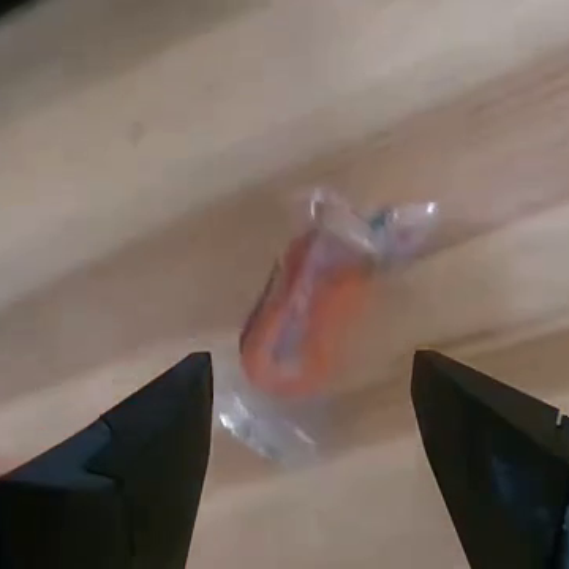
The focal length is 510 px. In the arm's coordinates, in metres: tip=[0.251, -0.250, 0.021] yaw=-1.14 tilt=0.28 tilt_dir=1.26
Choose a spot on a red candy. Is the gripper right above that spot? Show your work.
Red candy: at (301, 321)
Going straight down, the gripper lands at: (336, 337)
Gap right in the picture ≈ -0.009 m
Gap up in the picture ≈ 0.004 m
Picture right, in the arm's axes = (cos(yaw), sin(yaw)) = (cos(-1.14), sin(-1.14)) = (0.418, -0.909)
Picture up, in the arm's axes = (-sin(yaw), cos(yaw)) = (0.909, 0.418)
Move = gap right × picture right + gap up × picture up = -0.009 × (0.418, -0.909) + 0.004 × (0.909, 0.418) = (0.000, 0.010) m
Target = tip + move = (0.251, -0.250) + (0.000, 0.010) = (0.251, -0.240) m
Distance to move = √(0.000² + 0.010²) = 0.010 m
Lined up (within 0.02 m)? 0.010 < 0.02, so yes
